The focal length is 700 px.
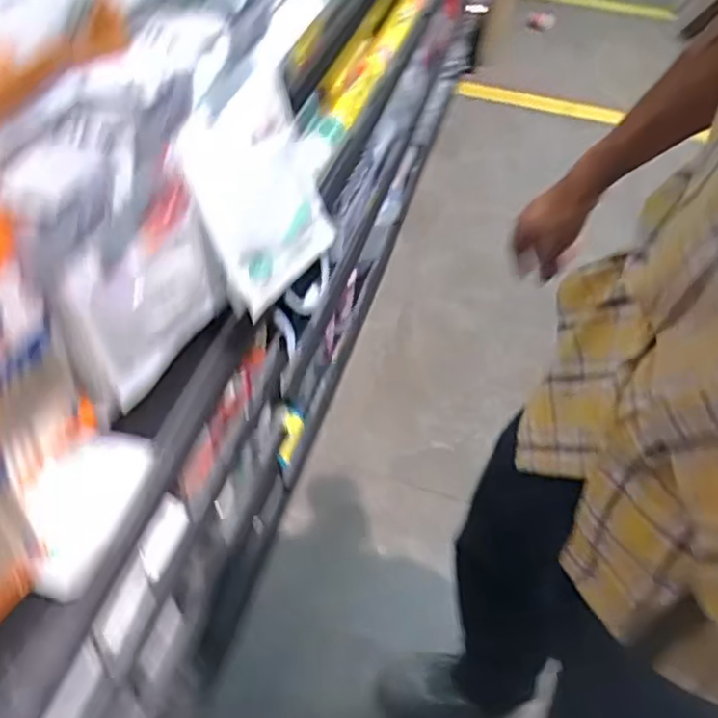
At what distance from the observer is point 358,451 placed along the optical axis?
62.33 inches

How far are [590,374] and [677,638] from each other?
20.8 cm

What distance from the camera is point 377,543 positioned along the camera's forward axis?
1440 mm

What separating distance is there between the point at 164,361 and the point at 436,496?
930 millimetres

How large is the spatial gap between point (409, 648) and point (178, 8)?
3.601 ft

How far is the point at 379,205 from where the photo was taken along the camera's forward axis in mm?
1607

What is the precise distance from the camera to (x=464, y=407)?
1721mm

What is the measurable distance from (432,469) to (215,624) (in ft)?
1.915

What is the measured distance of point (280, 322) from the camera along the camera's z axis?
1229 mm

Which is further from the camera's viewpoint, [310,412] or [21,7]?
[310,412]

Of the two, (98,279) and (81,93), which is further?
(98,279)

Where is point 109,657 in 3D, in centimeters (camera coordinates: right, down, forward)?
(-24.9, 29.8, 68.5)

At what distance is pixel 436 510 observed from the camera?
1.504 meters

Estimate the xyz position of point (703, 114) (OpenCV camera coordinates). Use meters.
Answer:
(0.259, -0.184, 0.546)

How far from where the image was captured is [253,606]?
1318 millimetres

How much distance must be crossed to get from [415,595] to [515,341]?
30.16 inches

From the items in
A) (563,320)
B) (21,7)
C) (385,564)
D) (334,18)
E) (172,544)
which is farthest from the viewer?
(385,564)

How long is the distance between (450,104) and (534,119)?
334 mm

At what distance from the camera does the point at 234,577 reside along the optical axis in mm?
1303

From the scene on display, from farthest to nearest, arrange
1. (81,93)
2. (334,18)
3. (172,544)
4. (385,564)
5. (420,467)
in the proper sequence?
(420,467)
(385,564)
(334,18)
(172,544)
(81,93)

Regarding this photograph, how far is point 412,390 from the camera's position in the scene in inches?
67.71

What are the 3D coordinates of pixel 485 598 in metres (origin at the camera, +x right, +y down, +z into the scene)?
(0.166, 0.315, 0.928)

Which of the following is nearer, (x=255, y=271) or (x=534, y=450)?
(x=534, y=450)
